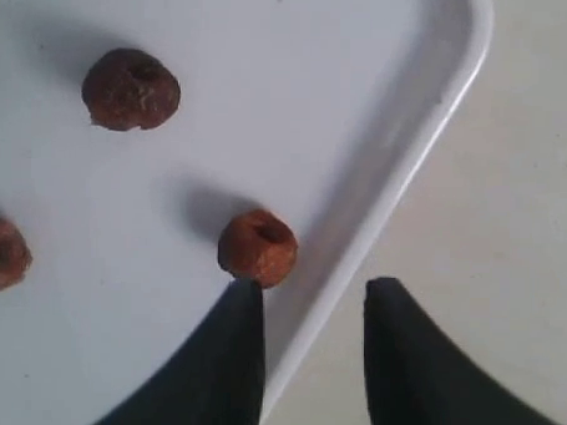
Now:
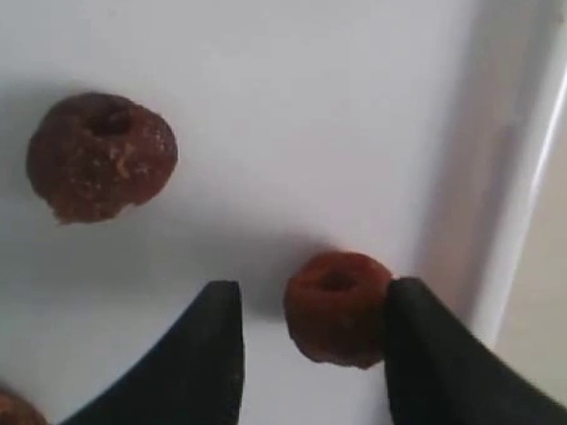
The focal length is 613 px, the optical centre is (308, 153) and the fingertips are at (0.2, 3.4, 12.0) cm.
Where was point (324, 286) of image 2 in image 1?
[259, 232]
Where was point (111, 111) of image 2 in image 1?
[147, 65]
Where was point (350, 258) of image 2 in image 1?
[276, 221]
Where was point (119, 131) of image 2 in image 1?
[148, 79]
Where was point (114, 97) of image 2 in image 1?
[151, 58]
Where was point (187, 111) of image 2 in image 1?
[193, 82]
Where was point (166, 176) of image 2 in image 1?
[166, 117]
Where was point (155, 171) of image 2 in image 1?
[161, 111]
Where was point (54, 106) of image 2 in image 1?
[112, 50]
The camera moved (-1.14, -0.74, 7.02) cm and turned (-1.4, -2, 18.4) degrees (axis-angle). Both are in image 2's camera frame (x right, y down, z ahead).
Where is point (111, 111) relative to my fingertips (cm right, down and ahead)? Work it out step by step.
Same point in image 1: (147, 65)
Lens distortion: small
Corrected for the turn = (147, 65) rotated by (1.4, 2, -18.4) degrees = (147, 102)
Disparity in x = 147 − 111 = 36 px
Pixels from centre = 147 − 308 = -161 px
Depth = (focal length × move right − pixels from centre × move ahead) ÷ disparity = (613 × (-1.14) − (-161) × 7.02) ÷ 36 = (-698.82 − (-1130.22)) ÷ 36 = 431.4 ÷ 36 = 12.0 cm
Right of the camera = (x − centre x) × depth ÷ focal length = (111 − 308) × 12.0 ÷ 613 = -3.9 cm
Down from the camera = (y − centre y) × depth ÷ focal length = (111 − 153) × 12.0 ÷ 613 = -0.8 cm
Offset = (right, down, depth) − fingertips = (-3.9, -0.8, 12.0) − (0.2, 3.4, 12.0) = (-4.1, -4.2, 0.0) cm
If I closed now, would that point be between the fingertips? no
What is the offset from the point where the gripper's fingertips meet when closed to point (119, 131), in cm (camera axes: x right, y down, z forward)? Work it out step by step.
Same point in image 1: (148, 79)
Lens distortion: small
Corrected for the turn = (148, 79) rotated by (1.4, 2, -18.4) degrees = (153, 115)
Disparity in x = 153 − 119 = 34 px
Pixels from centre = 153 − 308 = -155 px
Depth = (focal length × move right − pixels from centre × move ahead) ÷ disparity = (613 × (-1.14) − (-155) × 7.02) ÷ 34 = (-698.82 − (-1088.1)) ÷ 34 = 389.28 ÷ 34 = 11.4 cm
Right of the camera = (x − centre x) × depth ÷ focal length = (119 − 308) × 11.4 ÷ 613 = -3.5 cm
Down from the camera = (y − centre y) × depth ÷ focal length = (131 − 153) × 11.4 ÷ 613 = -0.4 cm
Offset = (right, down, depth) − fingertips = (-3.5, -0.4, 11.4) − (0.2, 3.4, 12.0) = (-3.7, -3.8, -0.6) cm
If I closed now, would that point be between the fingertips? no
